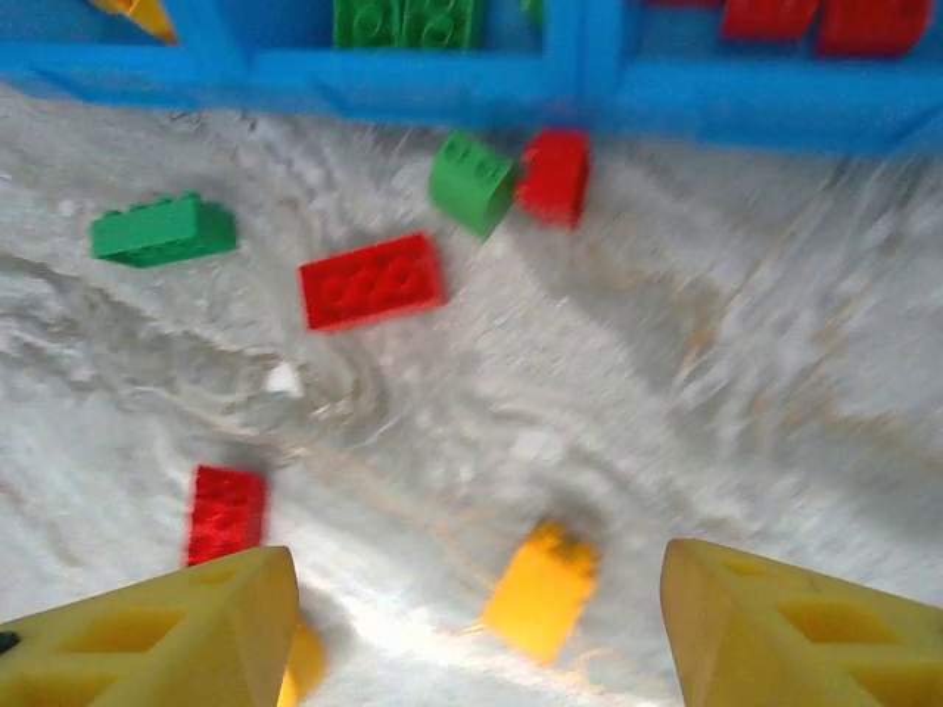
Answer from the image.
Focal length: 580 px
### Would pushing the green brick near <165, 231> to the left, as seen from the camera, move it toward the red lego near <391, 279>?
No.

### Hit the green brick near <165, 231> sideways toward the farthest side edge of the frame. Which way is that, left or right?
Right.

